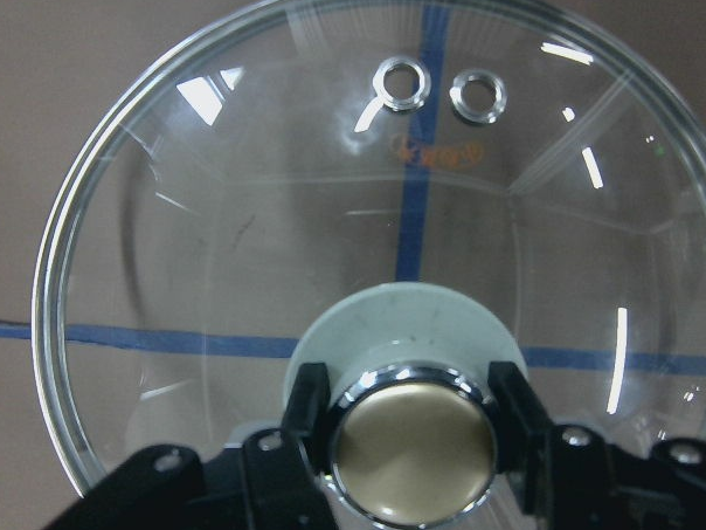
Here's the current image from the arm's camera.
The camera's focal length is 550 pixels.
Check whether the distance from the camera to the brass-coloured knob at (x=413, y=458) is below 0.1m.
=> Nope
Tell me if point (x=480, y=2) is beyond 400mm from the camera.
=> Nope
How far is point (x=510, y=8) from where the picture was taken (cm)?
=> Around 17.6cm
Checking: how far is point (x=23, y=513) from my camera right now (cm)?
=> Around 24.8cm
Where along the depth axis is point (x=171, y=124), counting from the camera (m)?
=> Around 0.193m
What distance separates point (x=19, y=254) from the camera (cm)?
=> Around 21.4cm
